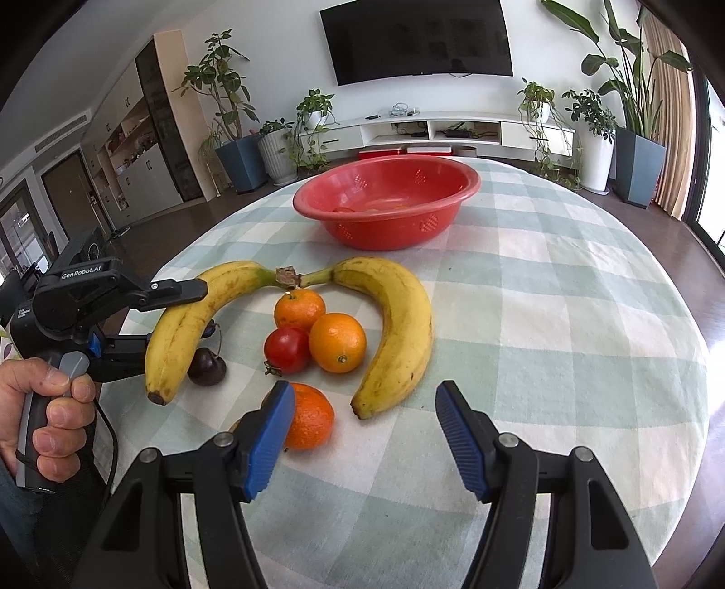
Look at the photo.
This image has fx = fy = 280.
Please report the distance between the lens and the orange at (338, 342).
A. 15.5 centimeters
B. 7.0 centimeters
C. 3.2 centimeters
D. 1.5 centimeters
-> A.
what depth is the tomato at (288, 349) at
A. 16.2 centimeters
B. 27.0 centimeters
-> A.
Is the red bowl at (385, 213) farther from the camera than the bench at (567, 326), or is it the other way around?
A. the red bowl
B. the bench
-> A.
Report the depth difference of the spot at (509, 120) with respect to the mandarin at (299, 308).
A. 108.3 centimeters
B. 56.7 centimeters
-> A.
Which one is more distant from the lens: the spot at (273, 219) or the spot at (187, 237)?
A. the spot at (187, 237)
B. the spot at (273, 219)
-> A.
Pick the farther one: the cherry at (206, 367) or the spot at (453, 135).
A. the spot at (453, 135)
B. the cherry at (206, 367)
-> A.
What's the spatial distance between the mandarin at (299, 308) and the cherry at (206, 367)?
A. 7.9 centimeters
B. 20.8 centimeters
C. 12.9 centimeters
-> A.
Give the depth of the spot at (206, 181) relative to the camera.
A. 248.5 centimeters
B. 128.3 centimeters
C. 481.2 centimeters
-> A.
